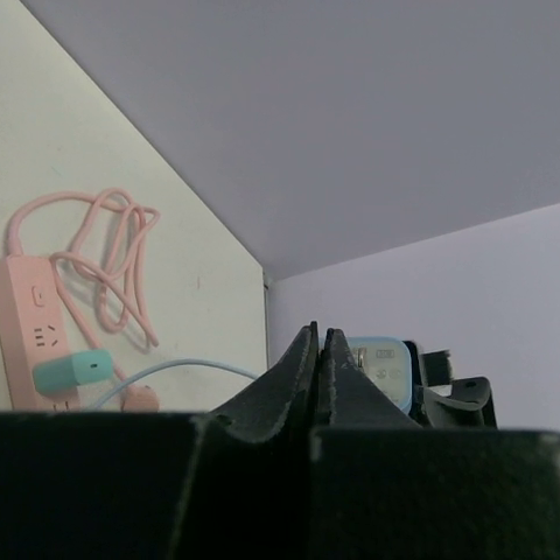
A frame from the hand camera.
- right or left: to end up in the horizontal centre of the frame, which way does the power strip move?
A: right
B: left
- A
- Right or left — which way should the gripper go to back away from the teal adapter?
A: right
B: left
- A
